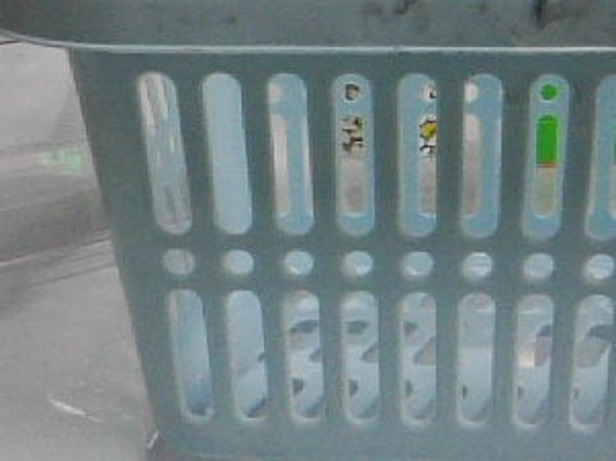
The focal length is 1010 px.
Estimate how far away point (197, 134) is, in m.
0.299
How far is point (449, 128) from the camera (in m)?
0.296
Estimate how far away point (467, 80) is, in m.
0.288
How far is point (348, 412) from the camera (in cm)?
34.6
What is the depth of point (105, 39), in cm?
26.7
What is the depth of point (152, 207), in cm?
31.3
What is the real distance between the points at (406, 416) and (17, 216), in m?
0.323
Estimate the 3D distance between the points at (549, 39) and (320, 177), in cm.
8.4
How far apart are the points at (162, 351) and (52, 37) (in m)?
0.116
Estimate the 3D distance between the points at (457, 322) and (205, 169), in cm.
9.4
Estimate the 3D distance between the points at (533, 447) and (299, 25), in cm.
16.9
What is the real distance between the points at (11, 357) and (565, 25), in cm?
30.1
